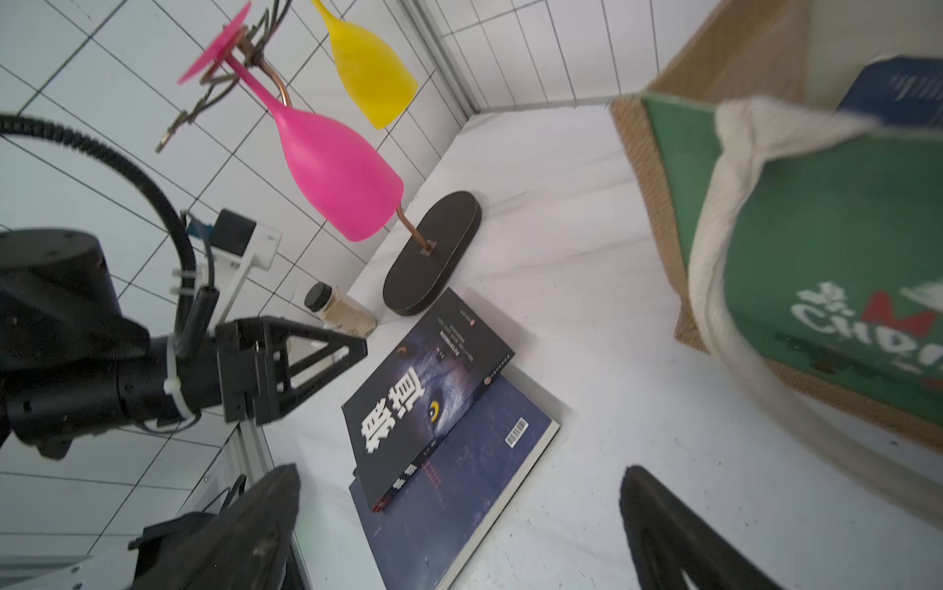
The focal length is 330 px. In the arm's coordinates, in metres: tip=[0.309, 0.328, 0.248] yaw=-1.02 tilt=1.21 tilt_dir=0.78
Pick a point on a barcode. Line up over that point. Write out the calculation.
Barcode: pixel (518, 428)
Spot straight below the gripper: (618, 545)
Offset right in the picture ≈ -0.061 m
Offset up in the picture ≈ 0.083 m
Picture right, in the arm's axes = (cos(yaw), sin(yaw)) = (cos(-1.02), sin(-1.02)) = (0.523, -0.852)
Picture up, in the arm's axes = (-sin(yaw), cos(yaw)) = (0.852, 0.523)
Move = offset right × picture right + offset up × picture up = -0.061 × (0.523, -0.852) + 0.083 × (0.852, 0.523) = (0.039, 0.095) m
New position = tip + move = (0.309, 0.328) + (0.039, 0.095) = (0.348, 0.423) m
Length of the move = √(0.039² + 0.095²) = 0.103 m
Lined up before moving (within 0.02 m)? 0.103 ≥ 0.02, so no
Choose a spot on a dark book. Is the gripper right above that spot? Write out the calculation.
Dark book: pixel (440, 367)
Spot straight below the gripper: (618, 545)
Offset right in the picture ≈ -0.141 m
Offset up in the picture ≈ 0.155 m
Picture right, in the arm's axes = (cos(yaw), sin(yaw)) = (cos(-1.02), sin(-1.02)) = (0.523, -0.852)
Picture up, in the arm's axes = (-sin(yaw), cos(yaw)) = (0.852, 0.523)
Move = offset right × picture right + offset up × picture up = -0.141 × (0.523, -0.852) + 0.155 × (0.852, 0.523) = (0.058, 0.201) m
New position = tip + move = (0.309, 0.328) + (0.058, 0.201) = (0.367, 0.529) m
Length of the move = √(0.058² + 0.201²) = 0.209 m
Lined up (within 0.02 m)? 0.209 ≥ 0.02, so no
